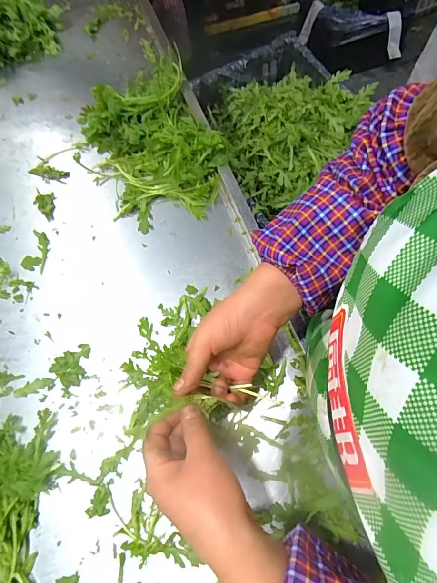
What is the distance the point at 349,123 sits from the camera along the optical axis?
74.2 centimetres

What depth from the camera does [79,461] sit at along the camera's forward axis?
433mm

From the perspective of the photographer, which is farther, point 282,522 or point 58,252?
point 58,252

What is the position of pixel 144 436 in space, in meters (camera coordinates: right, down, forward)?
(-0.064, 0.125, 0.308)

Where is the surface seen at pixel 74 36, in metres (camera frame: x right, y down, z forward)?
(-0.294, -0.519, 0.742)

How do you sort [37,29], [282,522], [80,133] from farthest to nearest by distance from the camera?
[37,29] → [80,133] → [282,522]

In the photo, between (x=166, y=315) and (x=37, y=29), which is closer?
(x=166, y=315)

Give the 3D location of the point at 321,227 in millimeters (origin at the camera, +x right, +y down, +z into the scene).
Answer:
(95, -58, 322)

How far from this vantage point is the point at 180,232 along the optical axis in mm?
544

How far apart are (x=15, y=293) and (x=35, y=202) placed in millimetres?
155

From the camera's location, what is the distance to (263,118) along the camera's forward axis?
0.77 m

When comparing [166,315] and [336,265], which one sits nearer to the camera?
[336,265]

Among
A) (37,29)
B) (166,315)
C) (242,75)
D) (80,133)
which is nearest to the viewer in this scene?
(166,315)

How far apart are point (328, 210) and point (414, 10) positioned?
8.269 ft

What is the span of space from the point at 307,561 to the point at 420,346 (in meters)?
0.18

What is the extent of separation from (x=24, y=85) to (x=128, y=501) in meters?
0.75

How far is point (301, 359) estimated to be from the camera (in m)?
0.45

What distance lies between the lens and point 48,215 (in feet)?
1.89

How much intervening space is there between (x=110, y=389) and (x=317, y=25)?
6.386 ft

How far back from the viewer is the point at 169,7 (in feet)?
2.90

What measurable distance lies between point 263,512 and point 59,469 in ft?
0.80

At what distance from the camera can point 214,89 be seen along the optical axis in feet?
2.88

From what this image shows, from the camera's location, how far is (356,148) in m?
0.33
